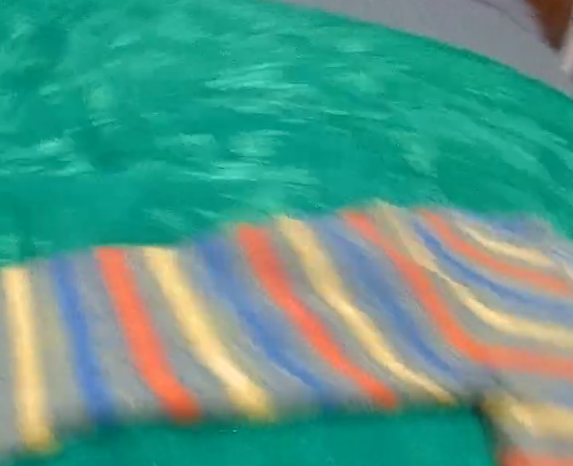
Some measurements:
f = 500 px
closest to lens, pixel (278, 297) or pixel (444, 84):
pixel (278, 297)
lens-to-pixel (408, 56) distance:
76.0cm
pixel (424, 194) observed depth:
38.6cm
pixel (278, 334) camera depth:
22.9cm
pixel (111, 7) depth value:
70.5cm
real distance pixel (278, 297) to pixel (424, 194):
18.9cm
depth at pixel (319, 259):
27.8cm
